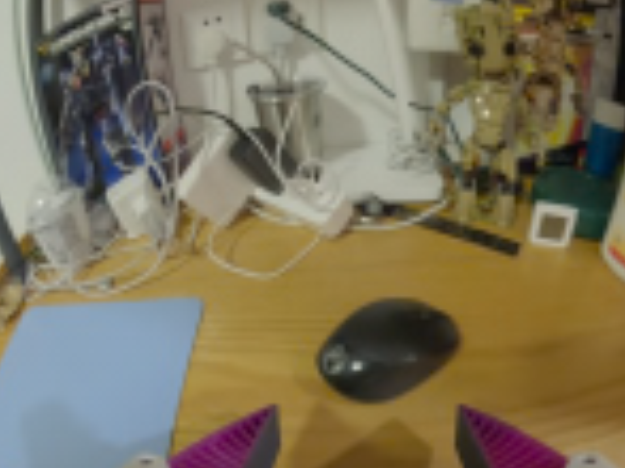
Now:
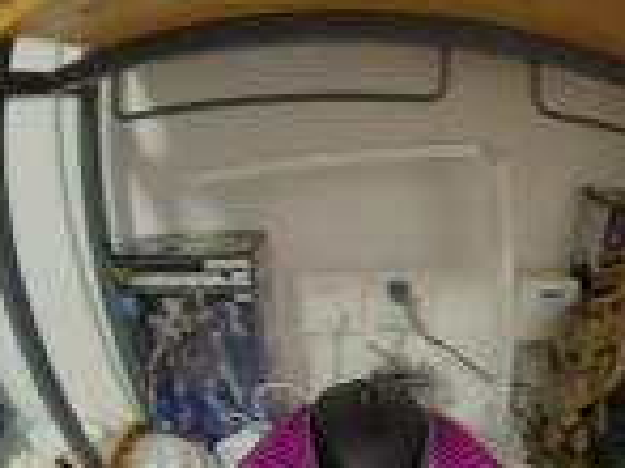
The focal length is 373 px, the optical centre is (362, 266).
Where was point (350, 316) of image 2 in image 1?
[236, 43]
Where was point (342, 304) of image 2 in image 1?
[227, 31]
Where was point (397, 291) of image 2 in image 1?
[278, 10]
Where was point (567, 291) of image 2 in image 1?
out of view
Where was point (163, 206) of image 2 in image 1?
out of view
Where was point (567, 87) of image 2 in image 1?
out of view
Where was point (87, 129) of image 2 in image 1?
out of view
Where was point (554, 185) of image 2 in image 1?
out of view
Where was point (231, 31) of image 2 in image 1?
out of view
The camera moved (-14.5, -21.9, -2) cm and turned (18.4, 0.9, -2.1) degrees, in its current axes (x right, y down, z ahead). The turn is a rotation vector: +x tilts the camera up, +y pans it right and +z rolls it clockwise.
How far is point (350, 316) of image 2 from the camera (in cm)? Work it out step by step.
In image 1: (236, 43)
Lens distortion: too large to triangulate
Depth by eye: about 48.5 cm
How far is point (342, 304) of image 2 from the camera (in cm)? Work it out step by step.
In image 1: (227, 31)
Lens distortion: too large to triangulate
Depth by eye: about 47.7 cm
